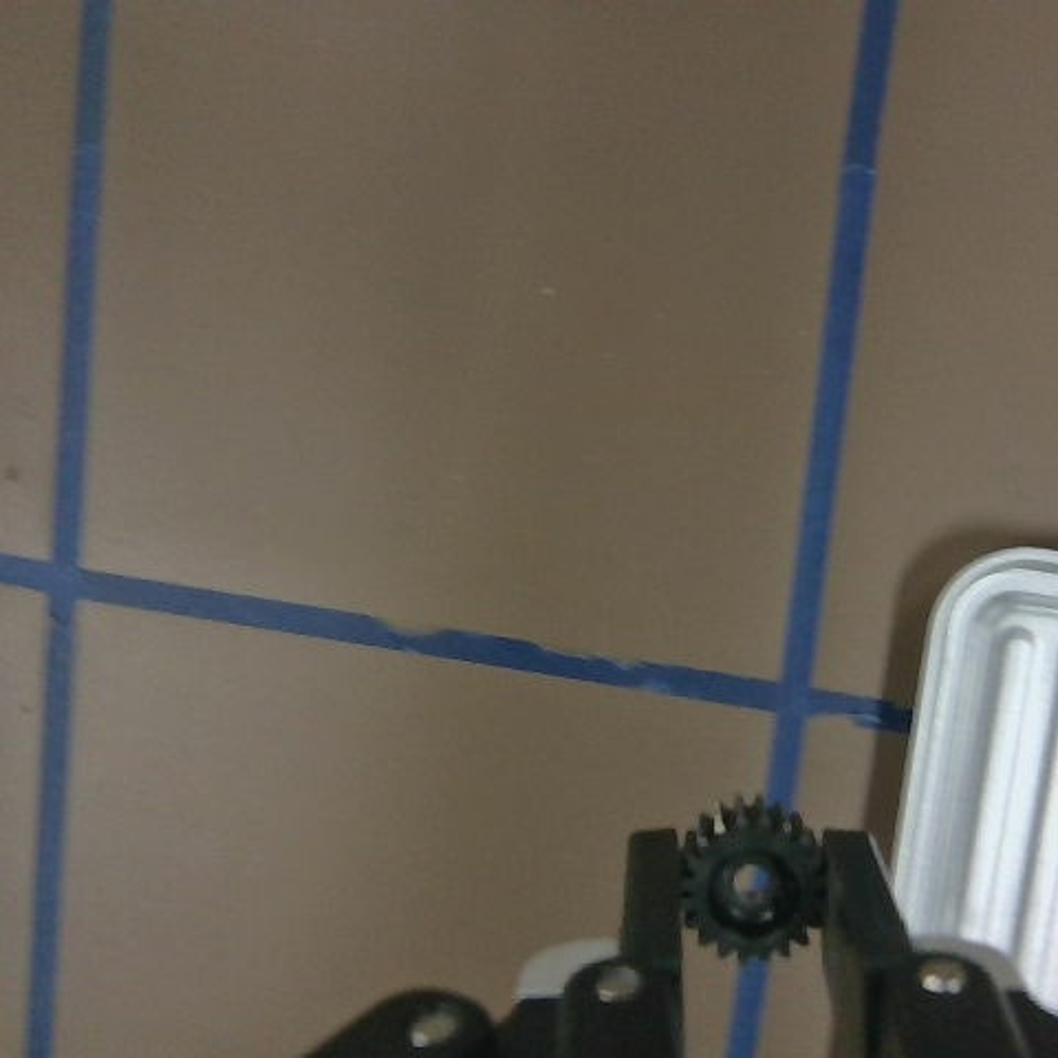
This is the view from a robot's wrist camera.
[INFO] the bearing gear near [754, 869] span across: 2.0 centimetres
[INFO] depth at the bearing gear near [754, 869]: 14.9 centimetres
